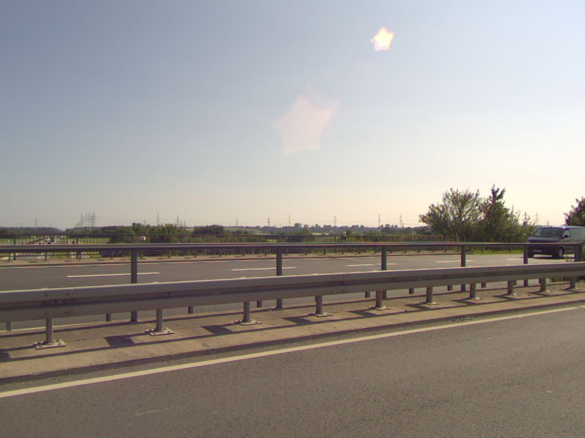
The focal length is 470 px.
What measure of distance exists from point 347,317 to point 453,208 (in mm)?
38028

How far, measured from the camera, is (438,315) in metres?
7.86

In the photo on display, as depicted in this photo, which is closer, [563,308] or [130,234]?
[563,308]

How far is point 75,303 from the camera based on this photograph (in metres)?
4.86

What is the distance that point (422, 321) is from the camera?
7510mm

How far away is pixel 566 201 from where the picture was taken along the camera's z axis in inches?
2267

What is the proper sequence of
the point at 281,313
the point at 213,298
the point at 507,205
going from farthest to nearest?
the point at 507,205
the point at 281,313
the point at 213,298

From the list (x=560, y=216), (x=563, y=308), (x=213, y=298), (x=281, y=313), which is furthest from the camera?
(x=560, y=216)

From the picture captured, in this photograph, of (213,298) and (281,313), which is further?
(281,313)

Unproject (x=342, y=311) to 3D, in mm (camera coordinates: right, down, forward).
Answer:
(755, 1398, 7549)

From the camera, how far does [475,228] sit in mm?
40897

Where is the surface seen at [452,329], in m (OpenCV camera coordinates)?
(2.23, 1.51, 7.03)

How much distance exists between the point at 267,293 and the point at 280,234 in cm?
1971

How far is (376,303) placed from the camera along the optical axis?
27.0ft

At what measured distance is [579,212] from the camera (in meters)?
57.3

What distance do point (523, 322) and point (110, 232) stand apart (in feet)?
56.4

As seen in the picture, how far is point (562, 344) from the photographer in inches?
254

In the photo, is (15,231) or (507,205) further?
(507,205)

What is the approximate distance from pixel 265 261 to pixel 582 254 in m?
10.7

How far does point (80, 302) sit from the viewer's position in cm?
493

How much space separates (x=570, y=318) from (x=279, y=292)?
4.96 metres

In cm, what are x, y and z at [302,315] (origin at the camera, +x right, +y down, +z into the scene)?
(13, 139, 720)

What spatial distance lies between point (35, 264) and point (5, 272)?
2.57 m
